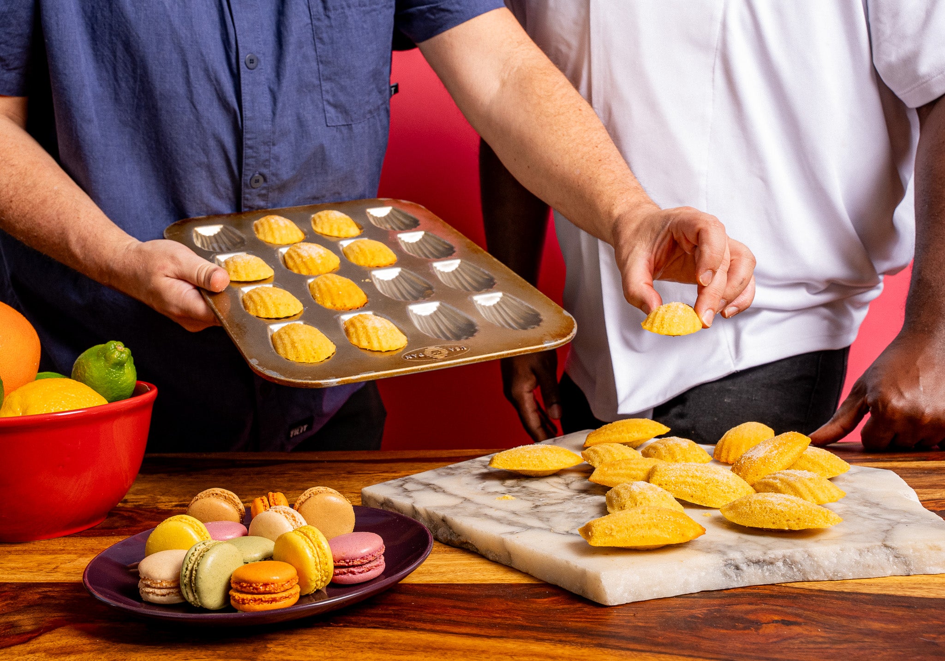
Which sits closer to the camera, the point at (828, 186) or the macaron at (209, 573), in this frame? Answer in a sentence.
Answer: The point at (828, 186) and the macaron at (209, 573) differ in depth, and the closer of them is the macaron at (209, 573).
distance the gold madeleine pan at (403, 293) and the shell-shaped mold at (506, 311)
Answer in a sentence.
Answer: The direct distance between the gold madeleine pan at (403, 293) and the shell-shaped mold at (506, 311) works out to 0.12 m.
how far between the purple oval plate at (130, 550) and the point at (182, 106)
Answer in a sentence.
Answer: A straight line from the purple oval plate at (130, 550) to the point at (182, 106) would be 0.56 m long.
